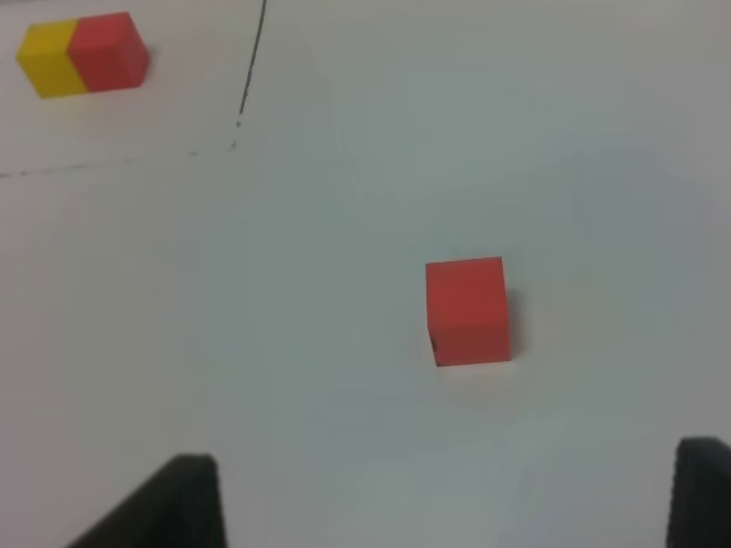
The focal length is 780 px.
### I'm curious how wide the red cube is.
3.8 cm

### Give me the range from the camera to the template.
53.5 cm

### Work out how long the red cube is.
5.3 cm

